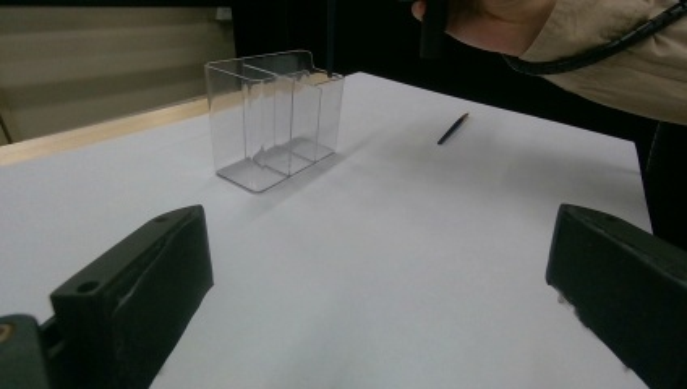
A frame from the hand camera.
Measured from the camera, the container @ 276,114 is 11.5 inches away.
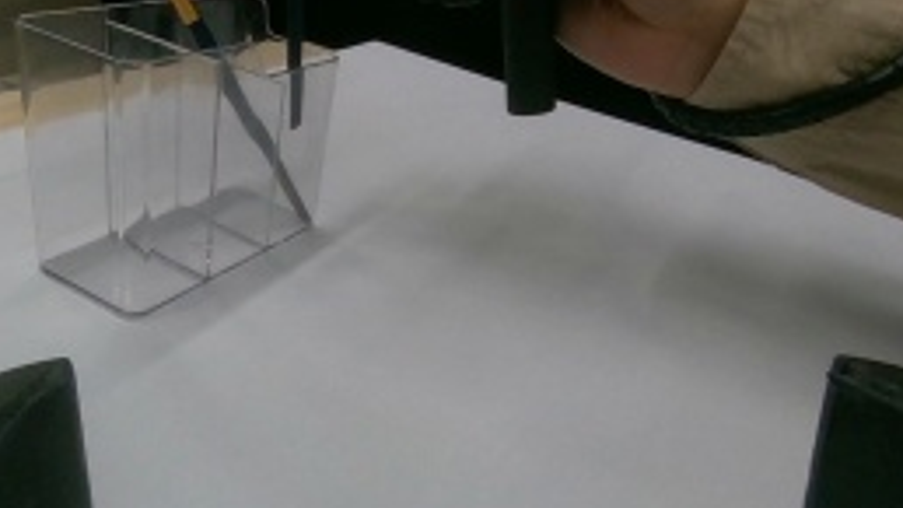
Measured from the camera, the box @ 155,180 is 10.9 inches away.
